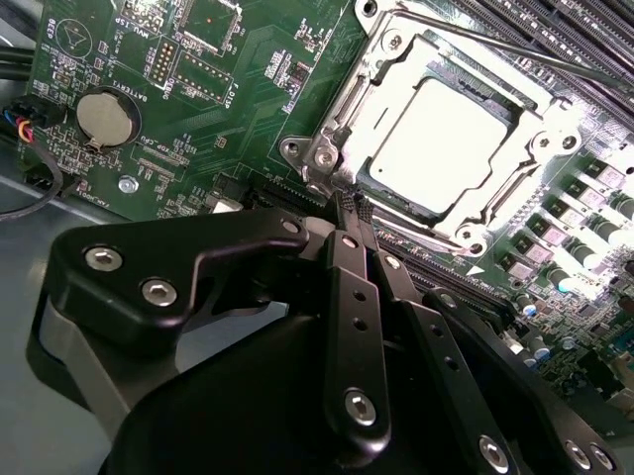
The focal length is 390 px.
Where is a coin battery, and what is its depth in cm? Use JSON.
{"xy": [107, 120], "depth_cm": 14.3}
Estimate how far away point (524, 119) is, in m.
0.143
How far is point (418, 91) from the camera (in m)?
0.138
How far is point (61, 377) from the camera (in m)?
0.078
